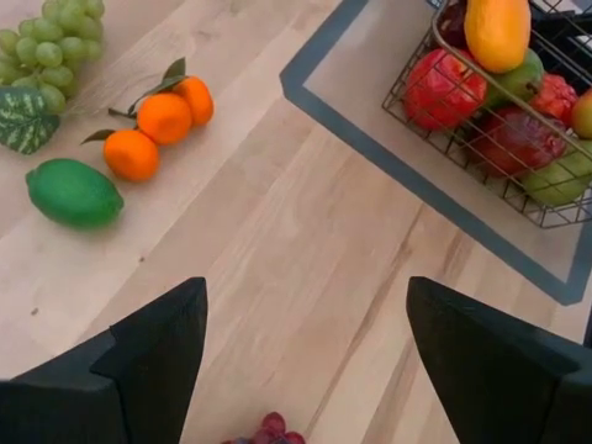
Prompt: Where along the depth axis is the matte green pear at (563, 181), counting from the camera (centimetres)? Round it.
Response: 43

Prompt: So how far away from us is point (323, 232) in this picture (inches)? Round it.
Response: 15

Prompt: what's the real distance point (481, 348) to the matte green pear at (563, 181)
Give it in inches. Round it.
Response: 17

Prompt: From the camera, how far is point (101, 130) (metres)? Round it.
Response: 0.31

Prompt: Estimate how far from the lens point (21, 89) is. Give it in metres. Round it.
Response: 0.28

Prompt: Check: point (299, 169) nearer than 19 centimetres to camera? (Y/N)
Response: N

